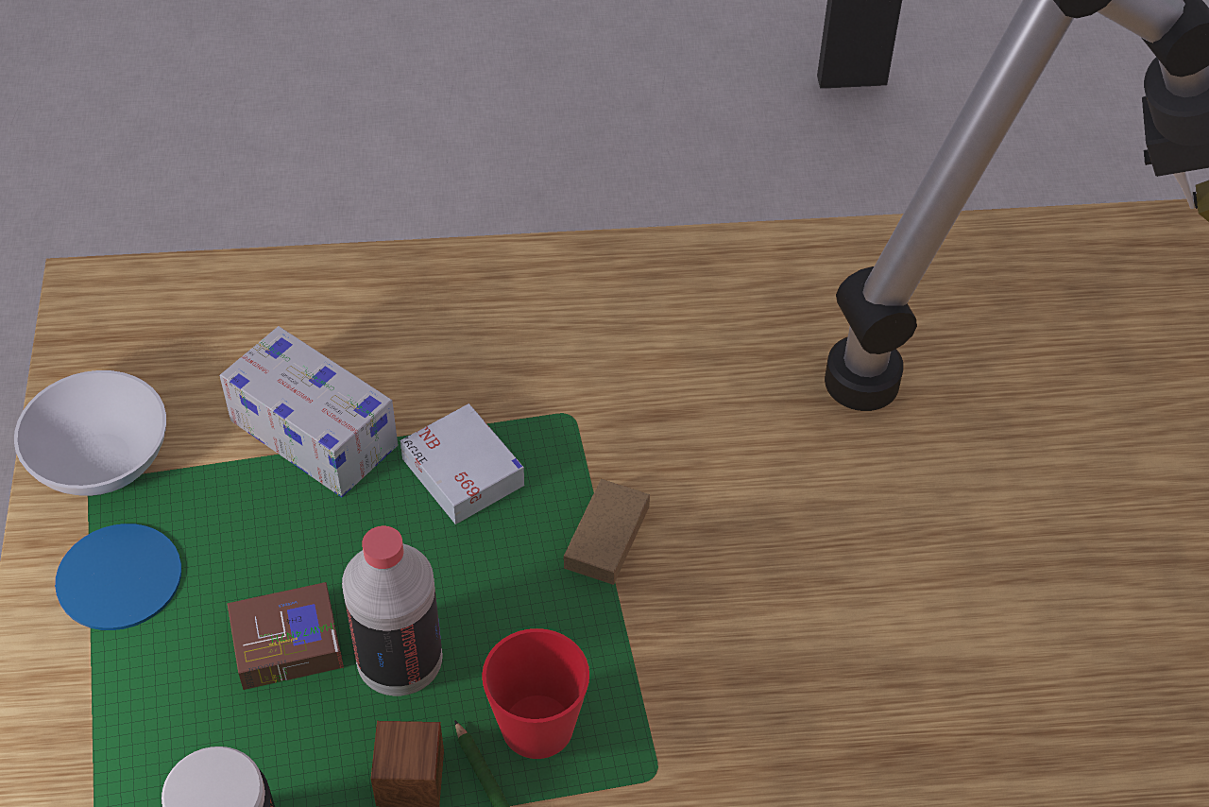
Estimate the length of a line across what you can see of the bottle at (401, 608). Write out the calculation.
Real size: about 6.8 cm
Opposite edges: (347, 617), (436, 604)
Apparent size = sqrt((436 - 347)^2 + (617 - 604)^2) = 90 px
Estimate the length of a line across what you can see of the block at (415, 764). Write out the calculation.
Real size: about 5.3 cm
Opposite edges: (372, 764), (442, 764)
Apparent size = 442 - 372 = 70 px
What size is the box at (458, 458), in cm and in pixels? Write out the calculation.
Real size: about 9.2 cm
Opposite edges: (431, 424), (494, 502)
Apparent size = sqrt((494 - 431)^2 + (502 - 424)^2) = 100 px
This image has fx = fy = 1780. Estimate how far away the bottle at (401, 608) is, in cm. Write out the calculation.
Depth = focal length * real size / apparent size = 1780 * 6.8 / 90 = 134.5 cm
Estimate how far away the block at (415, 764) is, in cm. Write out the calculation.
Depth = focal length * real size / apparent size = 1780 * 5.3 / 70 = 134.8 cm
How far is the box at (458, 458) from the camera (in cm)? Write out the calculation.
Depth = focal length * real size / apparent size = 1780 * 9.2 / 100 = 163.8 cm
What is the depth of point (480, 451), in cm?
155.5
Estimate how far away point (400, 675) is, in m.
1.411
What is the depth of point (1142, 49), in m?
2.986
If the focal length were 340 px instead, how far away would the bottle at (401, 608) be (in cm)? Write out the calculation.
Depth = focal length * real size / apparent size = 340 * 6.8 / 90 = 25.7 cm
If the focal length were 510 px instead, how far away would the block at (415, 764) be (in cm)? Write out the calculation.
Depth = focal length * real size / apparent size = 510 * 5.3 / 70 = 38.6 cm
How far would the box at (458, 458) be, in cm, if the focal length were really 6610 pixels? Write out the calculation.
Depth = focal length * real size / apparent size = 6610 * 9.2 / 100 = 608.1 cm
